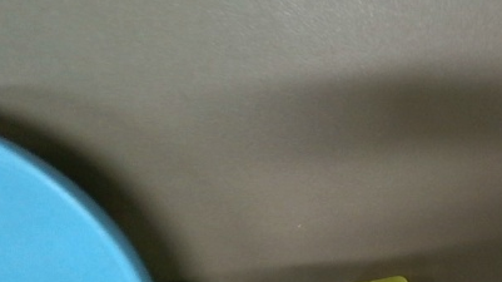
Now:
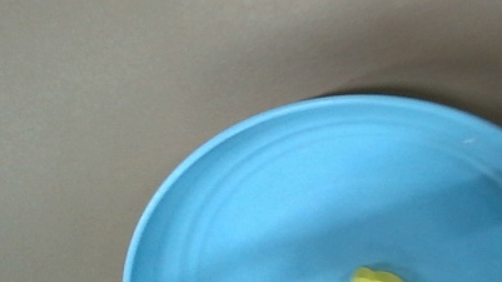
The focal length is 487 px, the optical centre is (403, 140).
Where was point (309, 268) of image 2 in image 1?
out of view
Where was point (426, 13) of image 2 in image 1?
[45, 49]
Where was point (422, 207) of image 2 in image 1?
[13, 242]
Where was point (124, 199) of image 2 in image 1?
out of view
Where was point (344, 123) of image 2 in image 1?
out of view
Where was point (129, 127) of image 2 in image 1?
out of view
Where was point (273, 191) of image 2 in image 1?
out of view
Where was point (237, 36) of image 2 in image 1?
out of view
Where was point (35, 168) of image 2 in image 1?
out of view
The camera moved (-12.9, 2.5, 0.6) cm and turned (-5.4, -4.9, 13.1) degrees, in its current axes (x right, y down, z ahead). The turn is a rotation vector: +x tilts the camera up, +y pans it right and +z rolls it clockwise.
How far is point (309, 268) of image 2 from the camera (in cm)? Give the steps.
Same point in image 1: out of view, so can't triangulate
Estimated depth ≈ 20.5 cm
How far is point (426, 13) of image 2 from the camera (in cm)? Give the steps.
Same point in image 1: (45, 49)
Lens distortion: small
With the camera's turn undone = (45, 49) rotated by (5.4, 4.9, -13.1) degrees = (85, 84)
Disparity in x = 85 − 426 = -341 px
Pixels from centre = 85 − 403 = -318 px
Depth = (focal length × move right − pixels from centre × move ahead) / disparity = (487 × (-12.9) − (-318) × 0.6) / (-341) = (-6282.3 − (-190.8)) / (-341) = -6091.5 / (-341) = 17.9 cm
